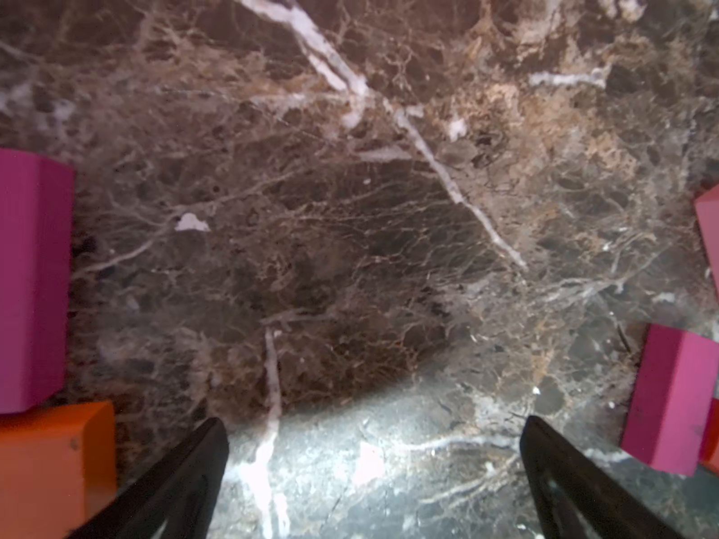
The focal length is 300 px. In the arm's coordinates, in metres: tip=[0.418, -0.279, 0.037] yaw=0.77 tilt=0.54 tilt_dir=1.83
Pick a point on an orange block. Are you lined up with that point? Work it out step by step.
Orange block: pixel (32, 478)
Spot straight below the gripper: (357, 406)
Offset right in the picture ~ -0.087 m
Offset up in the picture ~ -0.001 m
Picture right, in the arm's axes = (cos(yaw), sin(yaw)) = (cos(0.77), sin(0.77)) = (0.718, 0.696)
Picture up, in the arm's axes = (-sin(yaw), cos(yaw)) = (-0.696, 0.718)
Move = offset right * picture right + offset up * picture up = -0.087 * (0.718, 0.696) + (-0.001) * (-0.696, 0.718) = (-0.062, -0.061) m
New position = tip + move = (0.418, -0.279) + (-0.062, -0.061) = (0.356, -0.340) m
Distance to move = sqrt((-0.062)**2 + (-0.061)**2) = 0.087 m
Lined up (within 0.02 m)? 0.087 >= 0.02, so no
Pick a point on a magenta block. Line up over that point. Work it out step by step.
Magenta block: pixel (676, 382)
Spot straight below the gripper: (357, 406)
Offset right in the picture ~ 0.144 m
Offset up in the picture ~ -0.001 m
Picture right, in the arm's axes = (cos(yaw), sin(yaw)) = (cos(0.77), sin(0.77)) = (0.718, 0.696)
Picture up, in the arm's axes = (-sin(yaw), cos(yaw)) = (-0.696, 0.718)
Move = offset right * picture right + offset up * picture up = 0.144 * (0.718, 0.696) + (-0.001) * (-0.696, 0.718) = (0.104, 0.100) m
New position = tip + move = (0.418, -0.279) + (0.104, 0.100) = (0.522, -0.179) m
Distance to move = sqrt(0.104**2 + 0.100**2) = 0.144 m
Lined up already (within 0.02 m)? 0.144 >= 0.02, so no
